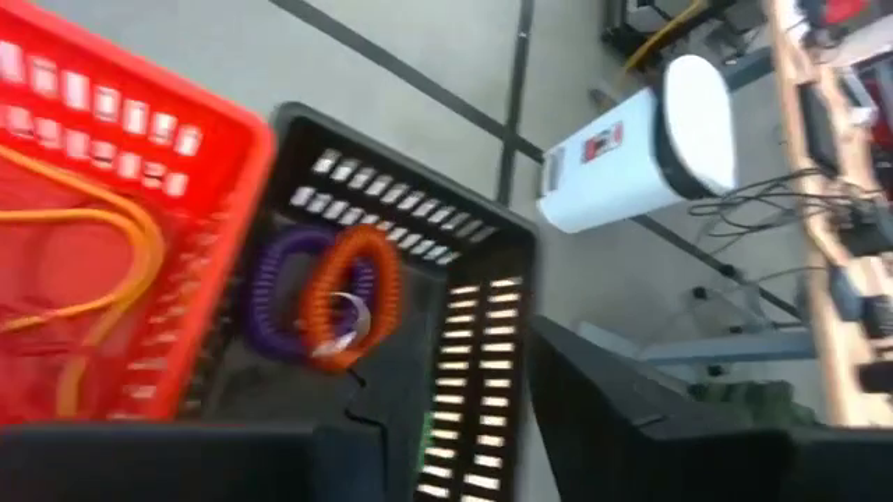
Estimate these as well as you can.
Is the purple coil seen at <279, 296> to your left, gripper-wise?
Yes
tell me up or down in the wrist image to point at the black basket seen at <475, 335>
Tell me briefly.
Camera frame says down.
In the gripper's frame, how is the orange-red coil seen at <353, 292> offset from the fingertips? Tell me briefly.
Shift 0.048 m left, 0.026 m down and 0.076 m forward.
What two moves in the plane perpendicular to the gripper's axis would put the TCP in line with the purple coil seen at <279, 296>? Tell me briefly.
Move 0.076 m left and 0.024 m down.
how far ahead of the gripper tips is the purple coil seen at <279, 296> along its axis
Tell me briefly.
About 0.067 m, forward only.
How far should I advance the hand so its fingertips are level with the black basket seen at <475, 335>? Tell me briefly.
Approx. 0.068 m.
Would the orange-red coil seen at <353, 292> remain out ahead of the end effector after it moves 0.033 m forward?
Yes
